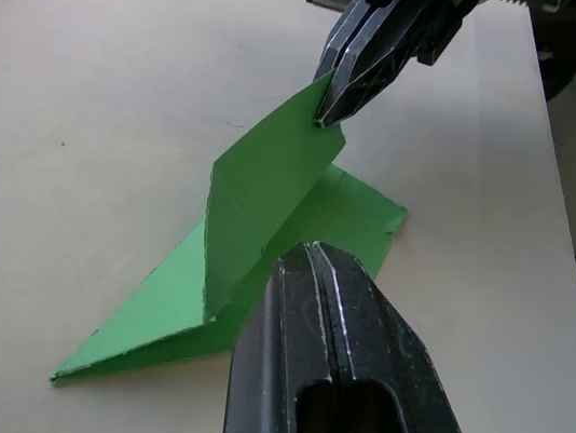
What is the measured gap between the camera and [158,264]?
15.2 cm

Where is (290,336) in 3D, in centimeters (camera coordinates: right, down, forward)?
(0.0, 1.8, 6.3)

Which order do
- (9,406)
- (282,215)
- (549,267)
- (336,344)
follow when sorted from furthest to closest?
(549,267), (282,215), (9,406), (336,344)

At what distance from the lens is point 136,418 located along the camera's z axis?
0.121m

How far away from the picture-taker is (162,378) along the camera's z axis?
0.129 m

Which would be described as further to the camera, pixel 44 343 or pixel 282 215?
pixel 282 215

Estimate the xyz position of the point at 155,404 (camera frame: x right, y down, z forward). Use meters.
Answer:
(-0.040, 0.057, 0.125)

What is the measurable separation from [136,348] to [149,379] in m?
0.011

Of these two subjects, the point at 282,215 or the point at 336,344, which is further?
the point at 282,215

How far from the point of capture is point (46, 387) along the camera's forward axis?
0.119 meters

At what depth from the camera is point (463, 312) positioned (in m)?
0.172

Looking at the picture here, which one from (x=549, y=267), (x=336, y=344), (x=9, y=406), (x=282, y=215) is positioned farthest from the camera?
(x=549, y=267)

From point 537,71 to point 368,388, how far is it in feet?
1.080

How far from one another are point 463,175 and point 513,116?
78 millimetres

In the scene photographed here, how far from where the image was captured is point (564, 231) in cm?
21.3

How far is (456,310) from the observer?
17.2cm

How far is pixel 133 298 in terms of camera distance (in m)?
0.146

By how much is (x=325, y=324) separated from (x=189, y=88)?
180mm

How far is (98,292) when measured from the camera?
0.459ft

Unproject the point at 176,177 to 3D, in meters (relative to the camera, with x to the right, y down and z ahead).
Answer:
(-0.047, -0.016, 0.177)

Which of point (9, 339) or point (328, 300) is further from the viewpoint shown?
point (9, 339)

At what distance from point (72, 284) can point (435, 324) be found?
13.4 centimetres

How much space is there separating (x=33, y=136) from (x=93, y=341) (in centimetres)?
9.7
